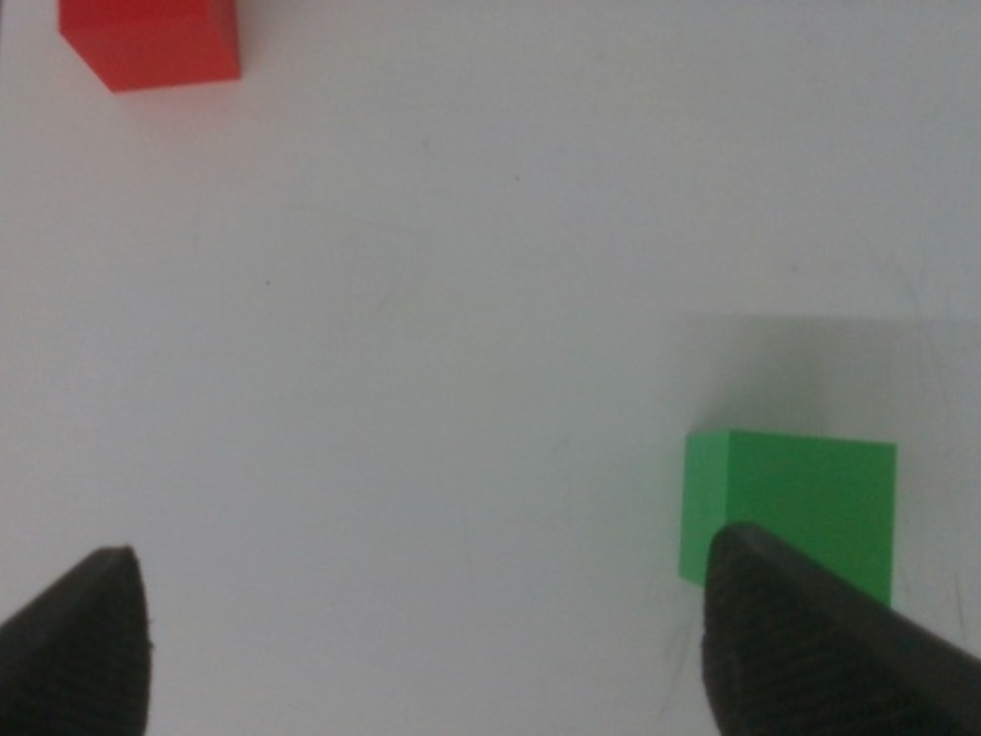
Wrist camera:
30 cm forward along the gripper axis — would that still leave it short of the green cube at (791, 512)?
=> nope
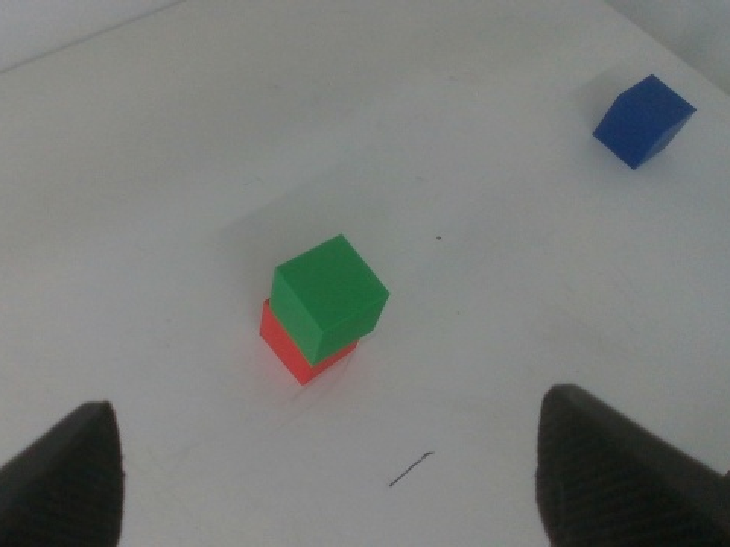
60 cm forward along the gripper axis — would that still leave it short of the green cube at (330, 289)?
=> nope
